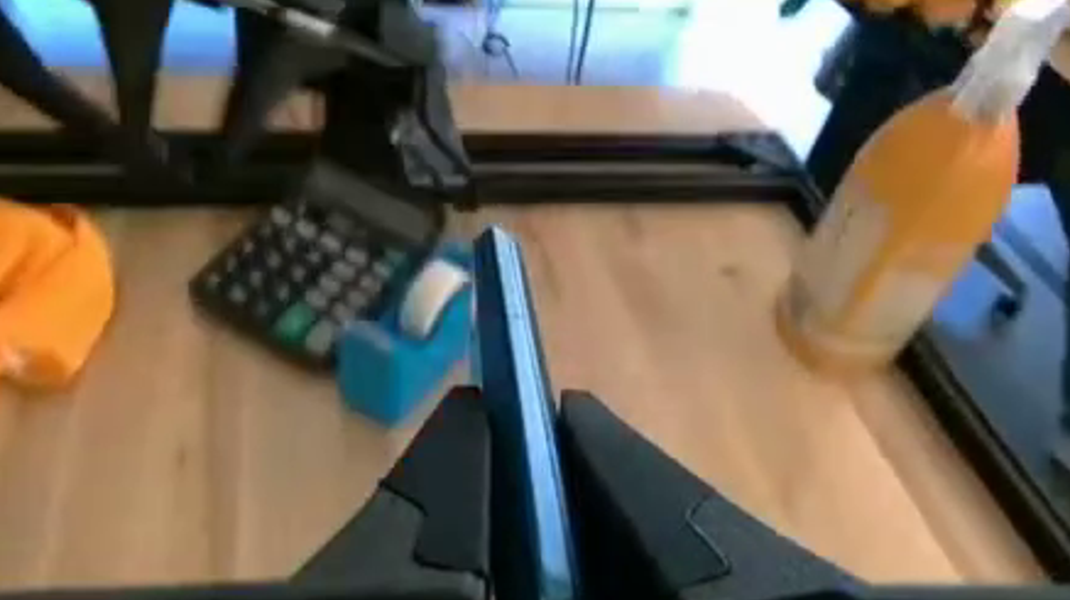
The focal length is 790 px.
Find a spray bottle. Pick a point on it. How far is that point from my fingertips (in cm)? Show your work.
Where the fingertips would meet: at (541, 427), depth ~ 10.9 cm
Spray bottle: at (916, 206), depth ~ 45.8 cm
Forward = object depth - fingertip depth = 45.8 - 10.9 = 34.9 cm
Right of the fingertips ~ 25.2 cm
Down from the fingertips ~ -6.8 cm
Total distance = sqrt(forward**2 + right**2 + down**2) = sqrt(34.9**2 + 25.2**2 + (-6.8)**2) = 43.6 cm
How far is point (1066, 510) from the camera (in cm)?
46.5
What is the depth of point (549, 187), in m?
0.648
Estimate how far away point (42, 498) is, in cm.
41.1
